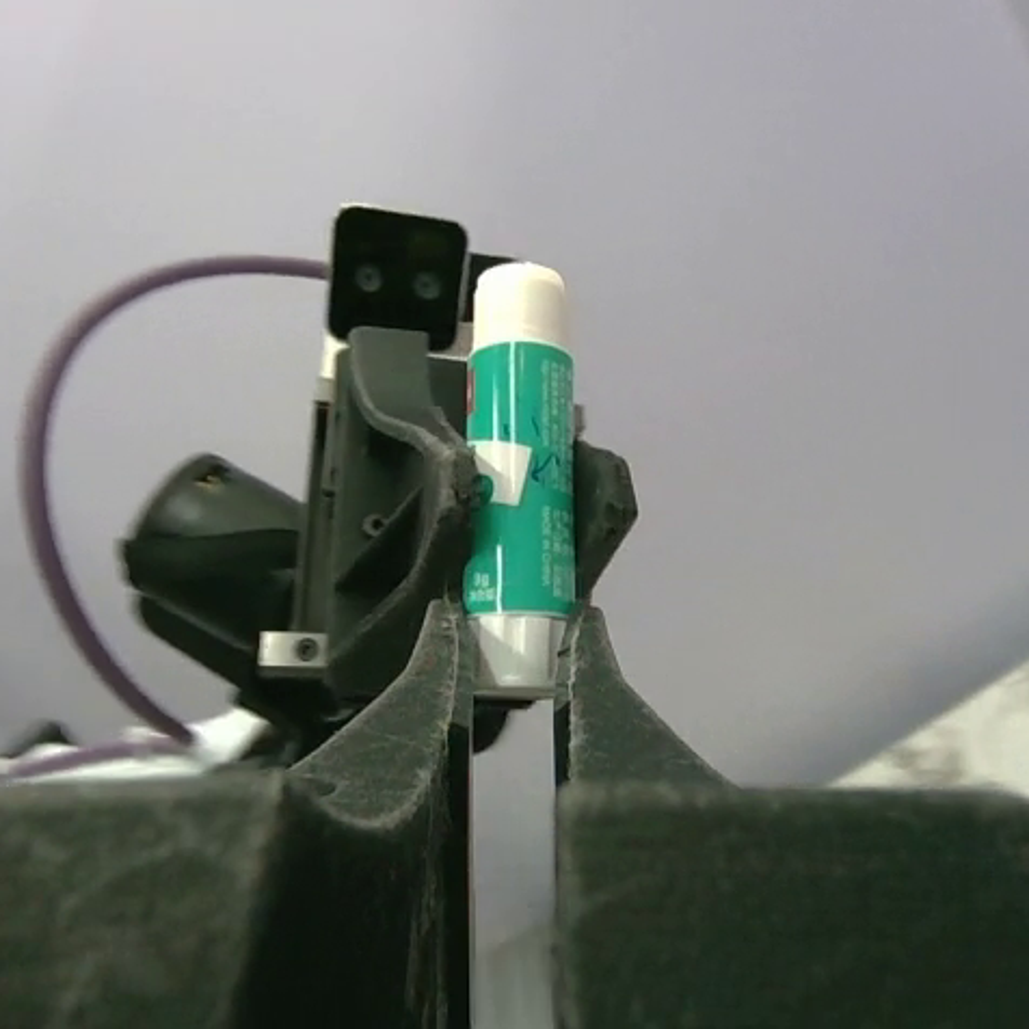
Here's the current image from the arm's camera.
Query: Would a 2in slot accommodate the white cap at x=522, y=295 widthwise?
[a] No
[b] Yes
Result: b
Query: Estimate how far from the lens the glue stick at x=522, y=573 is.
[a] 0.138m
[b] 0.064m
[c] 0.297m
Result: a
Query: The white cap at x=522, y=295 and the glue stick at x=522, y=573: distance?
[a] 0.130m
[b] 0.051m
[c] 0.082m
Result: b
